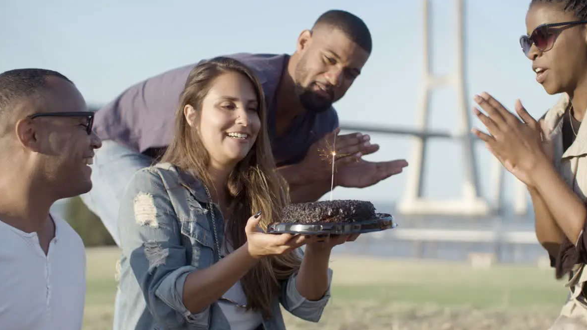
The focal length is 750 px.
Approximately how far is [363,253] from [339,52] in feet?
50.4

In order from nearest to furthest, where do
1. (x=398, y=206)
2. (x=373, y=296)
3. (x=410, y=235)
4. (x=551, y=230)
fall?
(x=551, y=230), (x=373, y=296), (x=410, y=235), (x=398, y=206)

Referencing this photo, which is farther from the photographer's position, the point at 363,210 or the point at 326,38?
the point at 326,38

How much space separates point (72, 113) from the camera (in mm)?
2206

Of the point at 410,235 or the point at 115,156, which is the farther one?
the point at 410,235

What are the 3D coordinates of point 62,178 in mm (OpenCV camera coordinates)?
(-672, 38, 2185)

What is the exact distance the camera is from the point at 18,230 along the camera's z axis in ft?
6.78

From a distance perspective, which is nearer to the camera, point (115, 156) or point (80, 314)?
point (80, 314)

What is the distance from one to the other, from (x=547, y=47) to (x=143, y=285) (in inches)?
59.2

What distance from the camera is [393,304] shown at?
21.4ft

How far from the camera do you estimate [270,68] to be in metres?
3.80

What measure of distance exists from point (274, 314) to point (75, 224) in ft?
40.4

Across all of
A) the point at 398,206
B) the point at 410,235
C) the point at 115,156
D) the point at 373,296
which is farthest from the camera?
the point at 398,206

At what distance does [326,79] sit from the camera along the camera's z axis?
12.4 ft

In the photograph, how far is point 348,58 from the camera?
12.4 feet

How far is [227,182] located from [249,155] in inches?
5.4

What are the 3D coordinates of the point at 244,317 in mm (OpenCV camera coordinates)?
(-169, 528, 2609)

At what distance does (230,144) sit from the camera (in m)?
2.63

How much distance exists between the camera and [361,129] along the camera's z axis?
1036cm

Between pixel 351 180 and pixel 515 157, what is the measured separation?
131 cm

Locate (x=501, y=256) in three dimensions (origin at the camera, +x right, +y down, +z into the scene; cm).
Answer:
(523, 230, 1898)

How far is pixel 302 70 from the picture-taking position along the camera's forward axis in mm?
3849

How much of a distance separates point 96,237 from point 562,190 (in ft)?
44.2
